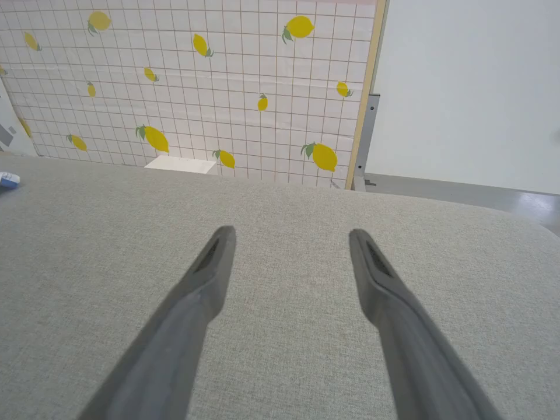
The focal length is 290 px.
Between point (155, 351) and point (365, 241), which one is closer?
point (155, 351)

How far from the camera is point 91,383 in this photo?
0.201 metres

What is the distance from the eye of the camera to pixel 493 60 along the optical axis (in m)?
0.833

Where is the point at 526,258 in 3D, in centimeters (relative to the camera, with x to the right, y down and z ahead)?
(28.7, 5.7, 32.9)

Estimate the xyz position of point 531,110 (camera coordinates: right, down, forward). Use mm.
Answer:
(794, -314, 881)

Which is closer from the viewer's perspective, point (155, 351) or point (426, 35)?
point (155, 351)

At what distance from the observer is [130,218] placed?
1.164 feet

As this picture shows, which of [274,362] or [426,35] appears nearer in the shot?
[274,362]

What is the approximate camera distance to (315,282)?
278 millimetres

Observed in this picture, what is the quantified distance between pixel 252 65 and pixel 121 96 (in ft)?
1.530

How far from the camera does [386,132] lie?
101.2cm

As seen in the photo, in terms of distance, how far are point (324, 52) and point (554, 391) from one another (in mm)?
787

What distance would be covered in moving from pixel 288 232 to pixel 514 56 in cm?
95.4

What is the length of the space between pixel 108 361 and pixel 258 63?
2.606ft

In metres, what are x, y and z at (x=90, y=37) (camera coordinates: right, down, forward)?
(-0.572, -0.522, 0.853)

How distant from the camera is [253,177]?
1.004m

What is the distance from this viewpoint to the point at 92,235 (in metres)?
0.326

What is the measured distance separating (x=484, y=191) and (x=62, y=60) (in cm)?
154.5

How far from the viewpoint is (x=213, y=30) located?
78.1 centimetres

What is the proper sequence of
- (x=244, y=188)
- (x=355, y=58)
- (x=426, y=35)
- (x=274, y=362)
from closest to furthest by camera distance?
(x=274, y=362) < (x=244, y=188) < (x=355, y=58) < (x=426, y=35)

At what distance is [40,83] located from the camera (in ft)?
3.197

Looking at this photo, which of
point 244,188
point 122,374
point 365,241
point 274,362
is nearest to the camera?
point 122,374

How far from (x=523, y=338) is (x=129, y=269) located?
1.194ft
